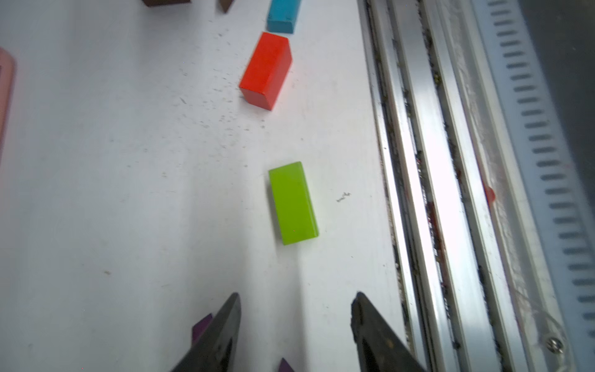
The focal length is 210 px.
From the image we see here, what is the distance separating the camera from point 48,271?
229 millimetres

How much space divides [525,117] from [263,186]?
0.791 feet

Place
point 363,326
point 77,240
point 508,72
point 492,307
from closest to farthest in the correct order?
1. point 363,326
2. point 492,307
3. point 508,72
4. point 77,240

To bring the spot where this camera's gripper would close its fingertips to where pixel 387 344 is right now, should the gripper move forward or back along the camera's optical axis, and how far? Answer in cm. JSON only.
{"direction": "back", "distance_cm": 3.1}

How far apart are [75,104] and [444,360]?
1.526 feet

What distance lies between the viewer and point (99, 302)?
0.704 ft

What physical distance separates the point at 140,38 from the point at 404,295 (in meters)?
0.403

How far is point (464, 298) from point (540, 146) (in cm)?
13.6

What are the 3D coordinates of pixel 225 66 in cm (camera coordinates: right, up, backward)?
(-8.2, 12.5, -24.2)

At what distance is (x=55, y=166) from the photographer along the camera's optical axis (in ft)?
0.825

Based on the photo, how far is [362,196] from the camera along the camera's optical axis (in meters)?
0.196

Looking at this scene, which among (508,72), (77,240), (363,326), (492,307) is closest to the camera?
(363,326)

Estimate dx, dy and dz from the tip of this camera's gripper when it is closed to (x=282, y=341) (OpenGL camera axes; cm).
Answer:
(-1.3, -8.1, -8.8)

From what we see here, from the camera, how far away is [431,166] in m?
0.191

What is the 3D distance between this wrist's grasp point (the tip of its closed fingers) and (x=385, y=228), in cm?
12.3

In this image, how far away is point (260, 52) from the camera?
0.203 m

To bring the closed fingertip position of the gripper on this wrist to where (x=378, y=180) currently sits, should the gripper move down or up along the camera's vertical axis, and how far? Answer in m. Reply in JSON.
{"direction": "up", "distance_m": 0.052}

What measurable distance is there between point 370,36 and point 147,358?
37.9cm

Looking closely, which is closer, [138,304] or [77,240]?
[138,304]

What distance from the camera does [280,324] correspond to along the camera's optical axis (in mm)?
186

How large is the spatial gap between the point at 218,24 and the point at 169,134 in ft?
0.453

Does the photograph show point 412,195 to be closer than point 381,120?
Yes

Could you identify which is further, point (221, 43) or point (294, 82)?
point (221, 43)

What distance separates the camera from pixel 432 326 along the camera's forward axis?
172 millimetres

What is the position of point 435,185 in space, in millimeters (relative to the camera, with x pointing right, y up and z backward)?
(125, -3, -188)

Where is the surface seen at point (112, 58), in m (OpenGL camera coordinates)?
(-0.236, 0.149, -0.268)

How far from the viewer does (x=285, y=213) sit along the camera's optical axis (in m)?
0.173
